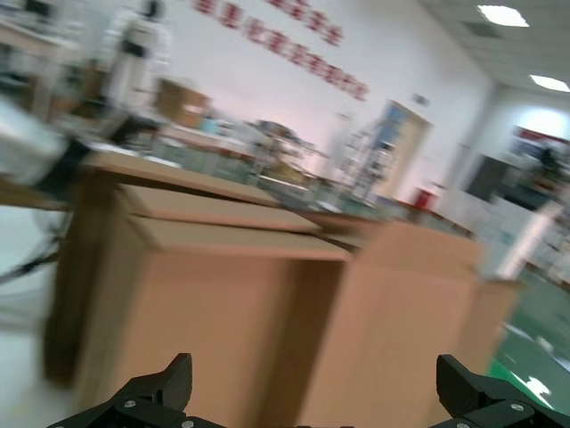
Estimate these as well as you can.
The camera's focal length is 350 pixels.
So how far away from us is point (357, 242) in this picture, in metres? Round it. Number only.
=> 0.36
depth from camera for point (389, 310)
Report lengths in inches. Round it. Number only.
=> 14
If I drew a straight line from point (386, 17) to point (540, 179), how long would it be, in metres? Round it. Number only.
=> 4.44
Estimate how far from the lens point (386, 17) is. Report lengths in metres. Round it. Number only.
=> 5.65
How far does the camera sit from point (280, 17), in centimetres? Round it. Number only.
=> 497
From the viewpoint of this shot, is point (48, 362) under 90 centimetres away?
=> yes
